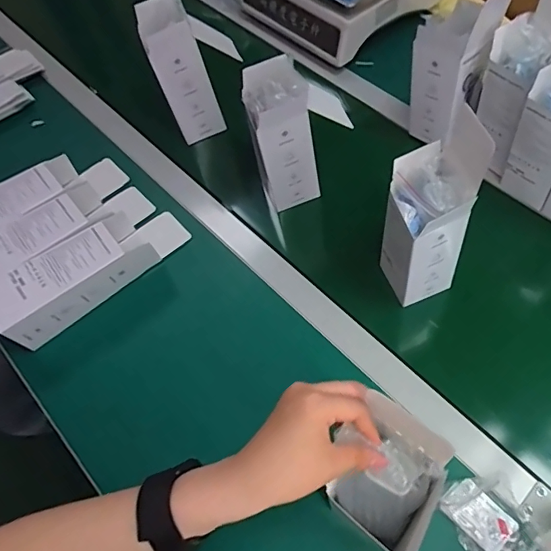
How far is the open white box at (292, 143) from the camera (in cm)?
64.0
